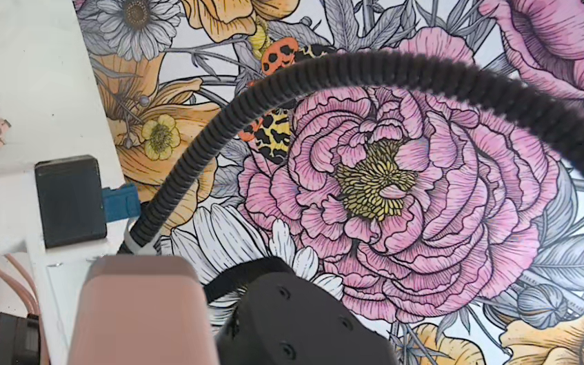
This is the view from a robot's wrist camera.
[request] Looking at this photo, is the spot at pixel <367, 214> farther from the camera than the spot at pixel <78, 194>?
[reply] yes
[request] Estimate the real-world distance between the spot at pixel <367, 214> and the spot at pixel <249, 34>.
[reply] approximately 0.268 m
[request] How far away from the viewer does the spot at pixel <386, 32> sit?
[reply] approximately 0.622 m
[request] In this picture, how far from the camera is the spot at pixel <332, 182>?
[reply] approximately 0.658 m
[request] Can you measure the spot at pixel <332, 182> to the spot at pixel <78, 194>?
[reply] approximately 0.508 m
